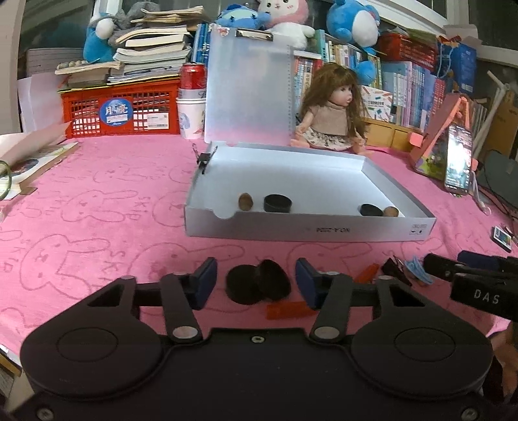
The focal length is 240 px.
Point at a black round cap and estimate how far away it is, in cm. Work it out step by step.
Position in the image: (279, 203)
Edge pixels: (263, 202), (291, 204)
Apparent size = sqrt((291 - 263)^2 + (204 - 202)^2) = 28 px
True size: about 3.3 cm
Depth = focal length * true size / apparent size = 240 * 3.3 / 28 = 28.3 cm
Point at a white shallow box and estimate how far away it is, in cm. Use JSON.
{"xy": [328, 186], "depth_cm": 36.5}
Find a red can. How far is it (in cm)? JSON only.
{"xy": [193, 73], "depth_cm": 46.3}
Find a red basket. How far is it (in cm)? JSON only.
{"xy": [150, 98], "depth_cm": 53.4}
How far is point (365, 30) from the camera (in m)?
0.55
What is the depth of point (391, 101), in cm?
61.9
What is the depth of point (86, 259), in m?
0.18
